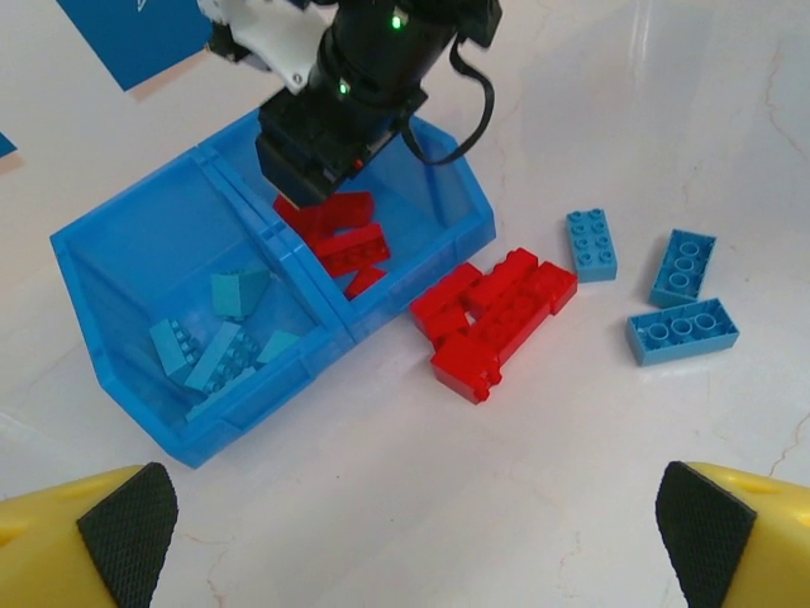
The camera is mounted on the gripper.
How big is the sideways gap from the hand to the light blue brick @ (681, 272), and which way? Use a full sentence. For the fingers to line up with the light blue brick @ (681, 272), the hand should shift 203 mm right.
At what distance from the camera does the light blue brick @ (681, 272) appear? Use a full sentence. The range from the camera to the light blue brick @ (681, 272) is 370 mm.
